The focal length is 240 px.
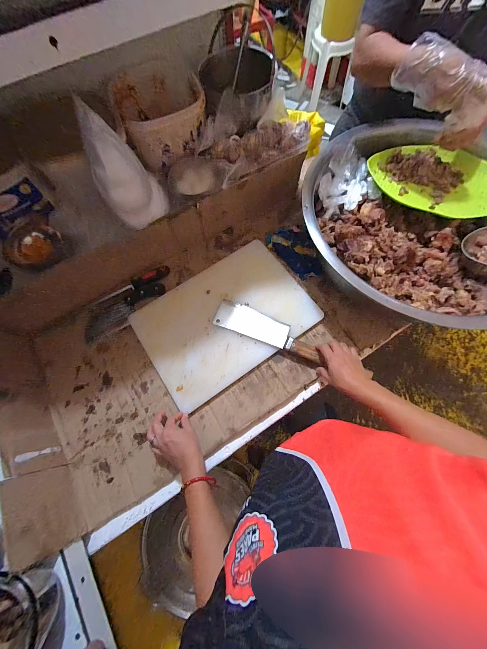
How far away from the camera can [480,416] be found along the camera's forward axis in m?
1.284

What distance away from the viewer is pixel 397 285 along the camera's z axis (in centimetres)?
56.6

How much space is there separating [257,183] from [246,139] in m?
0.109

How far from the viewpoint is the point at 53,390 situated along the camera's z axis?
57.3 cm

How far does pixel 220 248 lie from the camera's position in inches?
30.03

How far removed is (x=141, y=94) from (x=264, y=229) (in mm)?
480

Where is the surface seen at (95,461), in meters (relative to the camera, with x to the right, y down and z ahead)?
(-0.340, 0.314, 0.558)

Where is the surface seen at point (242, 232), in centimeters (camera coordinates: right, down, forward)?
(-0.4, -29.0, 76.7)

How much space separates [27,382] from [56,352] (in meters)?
0.079

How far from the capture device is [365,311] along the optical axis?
67.1cm

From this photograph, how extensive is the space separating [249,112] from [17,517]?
1.024m

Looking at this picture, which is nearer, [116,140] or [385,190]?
[116,140]

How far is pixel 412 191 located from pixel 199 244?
0.608m

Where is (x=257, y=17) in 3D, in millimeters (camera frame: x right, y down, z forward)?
(82, -1801, 1425)

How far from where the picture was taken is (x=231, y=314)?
652 mm

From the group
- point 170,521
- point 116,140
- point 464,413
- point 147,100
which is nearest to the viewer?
point 116,140

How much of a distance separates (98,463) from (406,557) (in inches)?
24.08

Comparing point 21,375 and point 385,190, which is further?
point 385,190

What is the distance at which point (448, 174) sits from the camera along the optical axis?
0.672m

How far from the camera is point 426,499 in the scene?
19.4 centimetres

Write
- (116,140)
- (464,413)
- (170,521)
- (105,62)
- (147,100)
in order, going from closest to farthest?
(116,140), (105,62), (147,100), (170,521), (464,413)

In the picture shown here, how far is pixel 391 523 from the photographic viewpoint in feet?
0.636

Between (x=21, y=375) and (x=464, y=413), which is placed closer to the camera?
(x=21, y=375)
